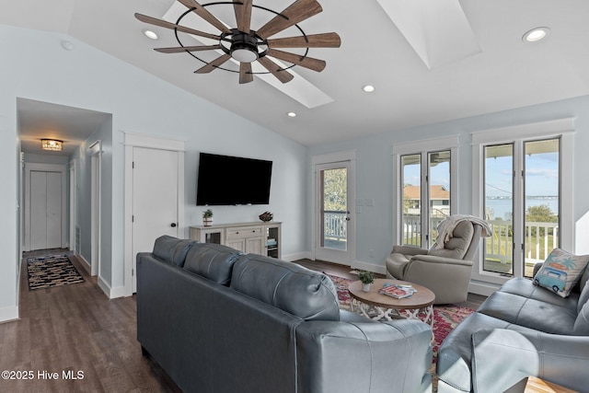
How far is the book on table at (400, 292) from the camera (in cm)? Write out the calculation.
Endpoints: (380, 289), (416, 292)
Actual size ≈ 32.3 cm
Size in the image = √((416 − 380)² + (292 − 289)²) = 36 px
Focal length ≈ 310 px
Depth = focal length × actual size ÷ size in the image = 310 × 32.3 ÷ 36 = 278.1 cm
